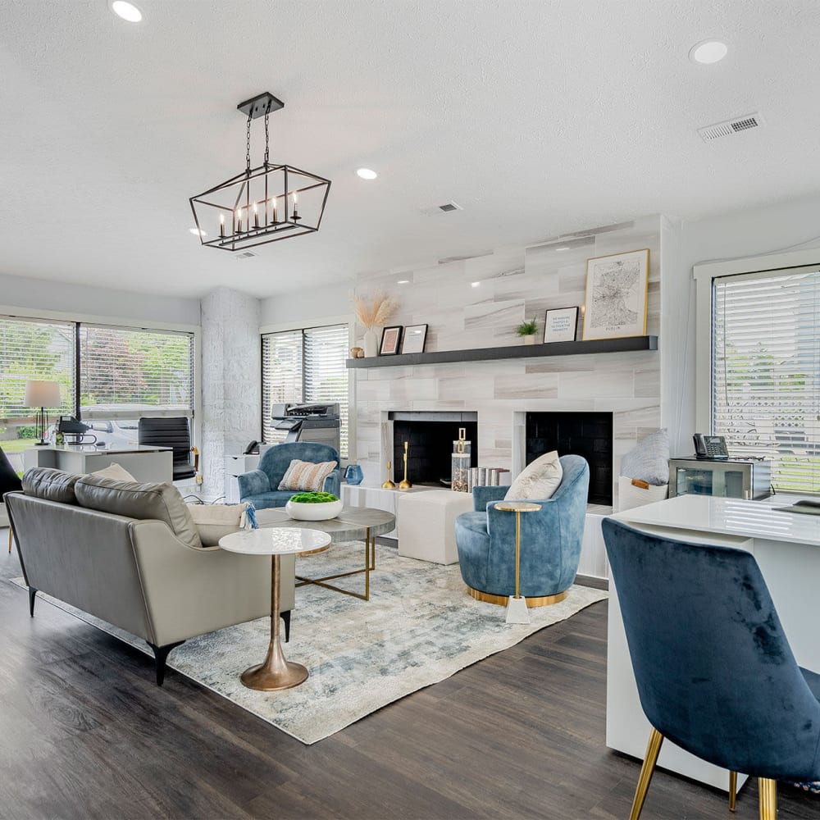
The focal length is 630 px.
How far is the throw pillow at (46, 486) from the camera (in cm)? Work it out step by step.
Opposite edges: (22, 479), (74, 489)
Actual size ~ 29.1 cm
Size in pixels = sqrt((74 - 22)**2 + (489 - 479)**2) = 53 px
Depth = focal length * actual size / size in pixels = 630 * 29.1 / 53 = 345.9 cm
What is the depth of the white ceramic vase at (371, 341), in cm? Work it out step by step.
Opposite edges: (372, 328), (371, 357)
Actual size ~ 28.8 cm
Size in pixels = sqrt((372 - 371)**2 + (357 - 328)**2) = 29 px
Depth = focal length * actual size / size in pixels = 630 * 28.8 / 29 = 625.7 cm
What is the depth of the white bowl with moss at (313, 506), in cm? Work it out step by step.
Opposite edges: (285, 507), (342, 507)
Actual size ~ 36.4 cm
Size in pixels = 342 - 285 = 57 px
Depth = focal length * actual size / size in pixels = 630 * 36.4 / 57 = 402.3 cm
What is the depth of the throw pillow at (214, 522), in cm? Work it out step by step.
Opposite edges: (192, 520), (247, 520)
Actual size ~ 26.9 cm
Size in pixels = 247 - 192 = 55 px
Depth = focal length * actual size / size in pixels = 630 * 26.9 / 55 = 308.1 cm
